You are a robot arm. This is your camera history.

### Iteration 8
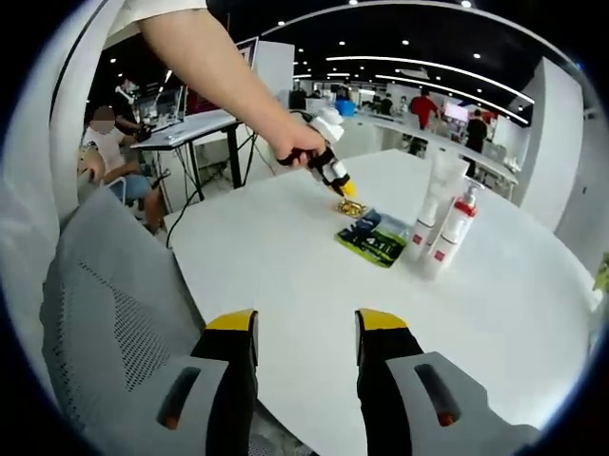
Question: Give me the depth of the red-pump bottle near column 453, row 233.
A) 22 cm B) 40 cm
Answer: A

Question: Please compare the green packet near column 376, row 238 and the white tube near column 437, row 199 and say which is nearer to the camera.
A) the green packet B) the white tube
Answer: B

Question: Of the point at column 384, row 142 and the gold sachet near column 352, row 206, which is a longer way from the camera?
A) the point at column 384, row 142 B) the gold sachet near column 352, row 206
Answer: A


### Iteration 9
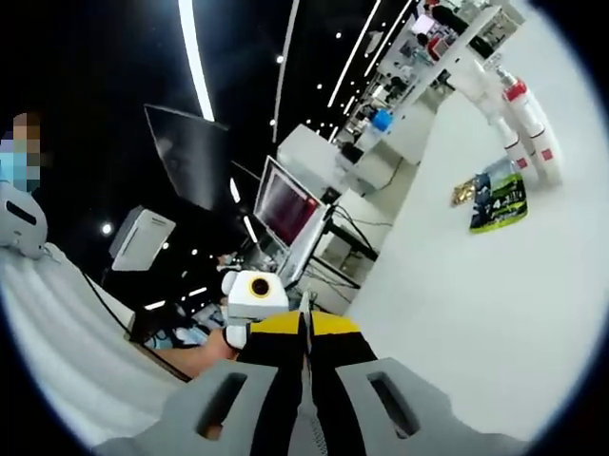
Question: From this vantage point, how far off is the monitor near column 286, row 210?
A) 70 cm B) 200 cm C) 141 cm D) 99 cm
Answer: A


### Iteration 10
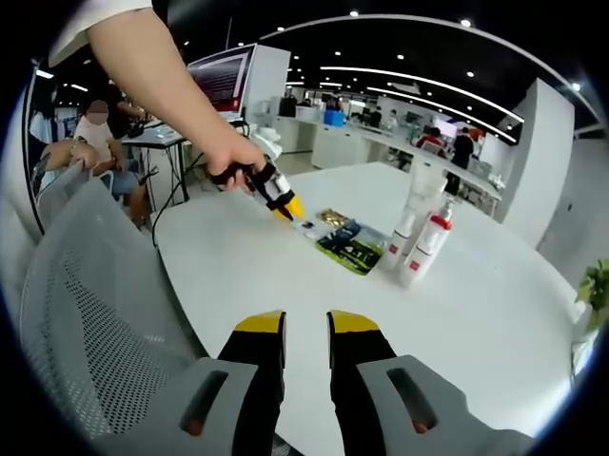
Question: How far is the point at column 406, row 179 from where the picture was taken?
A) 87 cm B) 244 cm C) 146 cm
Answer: A

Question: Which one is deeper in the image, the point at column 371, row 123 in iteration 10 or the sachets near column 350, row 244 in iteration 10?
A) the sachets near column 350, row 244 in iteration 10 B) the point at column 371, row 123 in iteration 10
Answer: B

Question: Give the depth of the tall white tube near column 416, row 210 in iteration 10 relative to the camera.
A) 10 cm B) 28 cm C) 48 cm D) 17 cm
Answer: B

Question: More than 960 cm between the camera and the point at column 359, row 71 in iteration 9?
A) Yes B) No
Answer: B

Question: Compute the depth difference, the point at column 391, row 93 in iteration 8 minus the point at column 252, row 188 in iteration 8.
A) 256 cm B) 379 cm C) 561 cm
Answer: B

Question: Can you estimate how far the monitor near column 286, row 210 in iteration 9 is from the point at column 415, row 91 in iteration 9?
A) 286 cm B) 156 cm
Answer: A

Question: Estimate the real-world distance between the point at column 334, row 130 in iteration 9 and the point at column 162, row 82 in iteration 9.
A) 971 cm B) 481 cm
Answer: B

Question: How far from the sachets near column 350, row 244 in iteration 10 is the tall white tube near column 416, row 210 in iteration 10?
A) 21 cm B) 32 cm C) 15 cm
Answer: C

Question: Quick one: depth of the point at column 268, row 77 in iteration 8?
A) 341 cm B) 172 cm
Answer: A

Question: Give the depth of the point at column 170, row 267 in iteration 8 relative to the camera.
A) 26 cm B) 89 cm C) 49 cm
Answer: A

